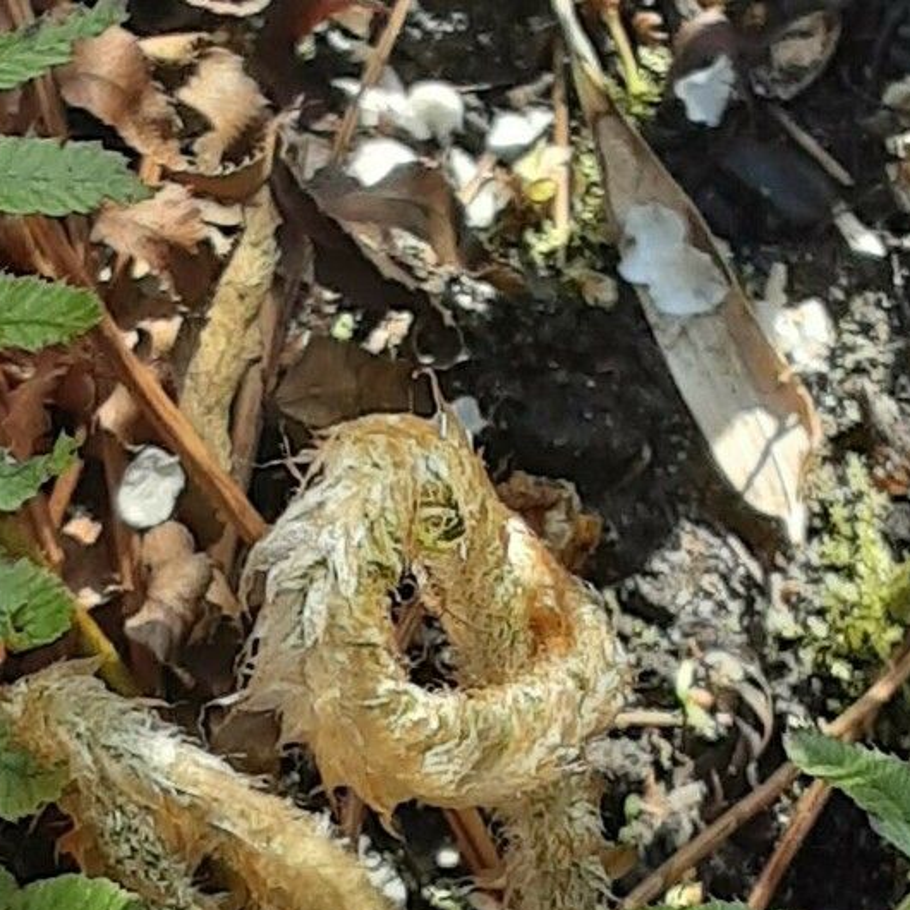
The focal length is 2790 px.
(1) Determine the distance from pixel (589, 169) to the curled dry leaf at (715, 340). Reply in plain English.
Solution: Close to 1.0 in.
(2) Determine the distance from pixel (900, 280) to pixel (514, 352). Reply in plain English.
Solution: Close to 1.7 in.
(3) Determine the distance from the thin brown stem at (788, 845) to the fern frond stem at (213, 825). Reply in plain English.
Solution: Close to 3.0 in.
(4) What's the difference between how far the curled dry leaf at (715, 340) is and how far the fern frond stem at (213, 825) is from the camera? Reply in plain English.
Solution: About 3.0 in further away.
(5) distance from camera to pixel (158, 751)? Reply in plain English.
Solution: 8.3 in.
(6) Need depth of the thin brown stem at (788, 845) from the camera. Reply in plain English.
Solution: Roughly 10.6 in.
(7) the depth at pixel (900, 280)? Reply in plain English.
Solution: Around 11.7 in.
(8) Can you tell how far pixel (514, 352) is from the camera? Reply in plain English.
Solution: Pixel (514, 352) sits about 11.4 in away.
